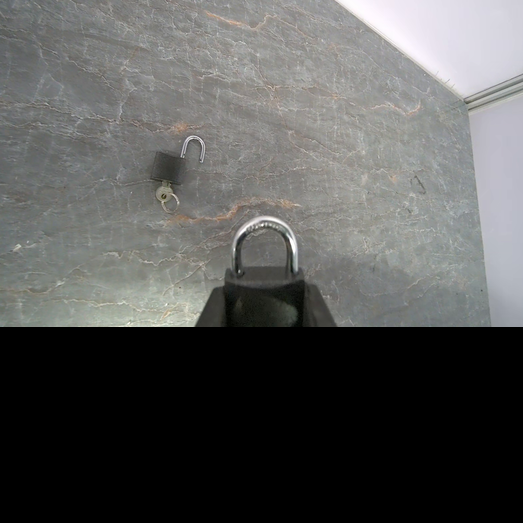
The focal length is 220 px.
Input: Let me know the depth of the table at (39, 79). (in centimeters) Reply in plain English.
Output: 22.2 cm.
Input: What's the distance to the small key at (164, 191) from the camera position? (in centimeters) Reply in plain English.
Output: I'd estimate 24.1 cm.
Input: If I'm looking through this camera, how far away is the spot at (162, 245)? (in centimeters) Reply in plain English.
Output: 23.3 cm.
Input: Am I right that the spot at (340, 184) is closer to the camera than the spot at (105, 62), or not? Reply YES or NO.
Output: NO.
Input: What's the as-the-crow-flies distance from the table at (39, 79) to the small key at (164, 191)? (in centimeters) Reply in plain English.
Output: Looks like 15.6 cm.
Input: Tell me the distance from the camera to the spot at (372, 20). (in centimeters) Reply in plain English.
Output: That's 50.9 cm.
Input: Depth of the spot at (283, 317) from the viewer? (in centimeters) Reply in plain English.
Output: Around 8.1 cm.
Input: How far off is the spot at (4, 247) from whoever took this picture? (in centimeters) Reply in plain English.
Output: Around 18.4 cm.
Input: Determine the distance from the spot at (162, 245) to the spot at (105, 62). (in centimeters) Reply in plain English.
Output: Around 19.9 cm, point to point.
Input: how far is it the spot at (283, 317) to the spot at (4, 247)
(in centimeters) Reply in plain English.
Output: Estimated: 24.6 cm.
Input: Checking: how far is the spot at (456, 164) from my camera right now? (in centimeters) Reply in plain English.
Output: Approximately 53.6 cm.
